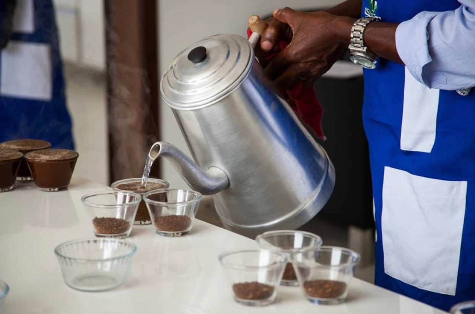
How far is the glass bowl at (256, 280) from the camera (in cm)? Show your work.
Endpoints: (218, 259), (286, 259)
Physical span ~ 9.3 cm
Span in the image = 286 - 218 = 68 px
Focal length ~ 1120 px
Depth = focal length * physical span / span in the image = 1120 * 9.3 / 68 = 153.2 cm
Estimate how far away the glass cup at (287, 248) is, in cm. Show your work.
Endpoints: (255, 240), (322, 240)
Physical span ~ 9.5 cm
Span in the image = 322 - 255 = 67 px
Depth = focal length * physical span / span in the image = 1120 * 9.5 / 67 = 158.8 cm
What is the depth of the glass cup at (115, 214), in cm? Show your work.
Endpoints: (81, 200), (141, 200)
Physical span ~ 9.4 cm
Span in the image = 141 - 81 = 60 px
Depth = focal length * physical span / span in the image = 1120 * 9.4 / 60 = 175.5 cm
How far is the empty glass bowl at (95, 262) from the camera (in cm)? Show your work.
Endpoints: (55, 255), (136, 249)
Physical span ~ 11.4 cm
Span in the image = sqrt((136 - 55)**2 + (255 - 249)**2) = 81 px
Depth = focal length * physical span / span in the image = 1120 * 11.4 / 81 = 157.6 cm
